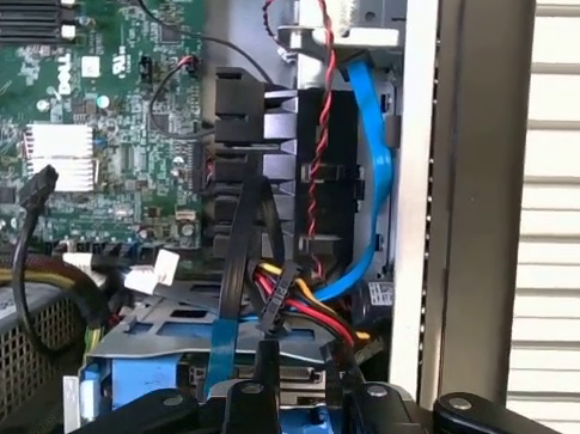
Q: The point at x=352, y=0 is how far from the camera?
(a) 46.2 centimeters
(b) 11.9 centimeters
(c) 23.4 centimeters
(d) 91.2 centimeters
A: c
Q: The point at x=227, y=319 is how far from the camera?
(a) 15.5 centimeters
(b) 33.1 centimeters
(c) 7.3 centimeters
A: a
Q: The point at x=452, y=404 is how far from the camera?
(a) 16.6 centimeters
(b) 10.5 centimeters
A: b
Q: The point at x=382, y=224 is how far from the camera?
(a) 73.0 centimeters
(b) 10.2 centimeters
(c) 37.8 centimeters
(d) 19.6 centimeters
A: d
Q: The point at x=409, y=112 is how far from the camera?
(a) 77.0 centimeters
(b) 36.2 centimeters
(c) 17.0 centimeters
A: c
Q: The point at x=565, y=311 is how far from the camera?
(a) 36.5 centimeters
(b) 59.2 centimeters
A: a
